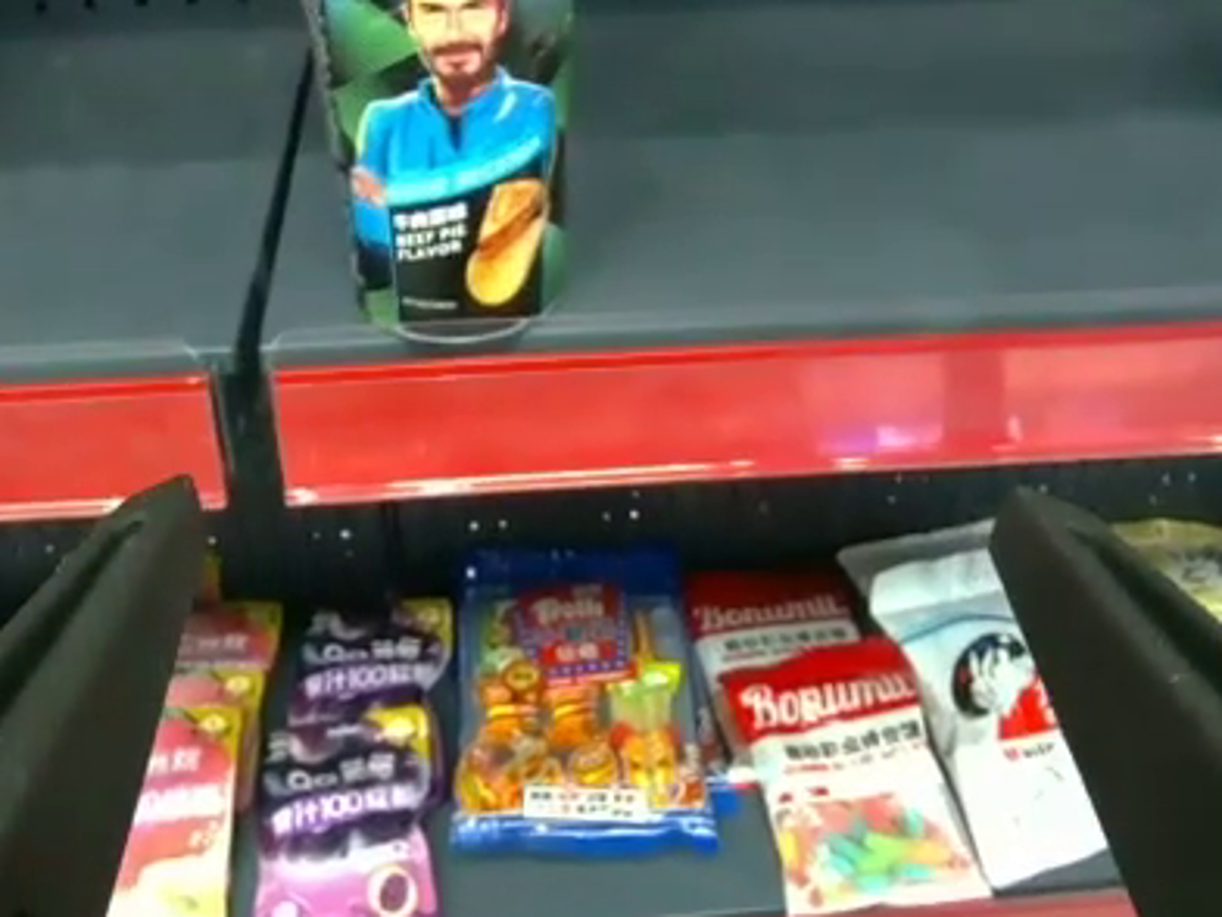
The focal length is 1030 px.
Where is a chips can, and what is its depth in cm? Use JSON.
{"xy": [444, 57], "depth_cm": 24.8}
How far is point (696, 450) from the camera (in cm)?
30.9
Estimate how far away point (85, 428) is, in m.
0.300
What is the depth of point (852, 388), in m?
0.305
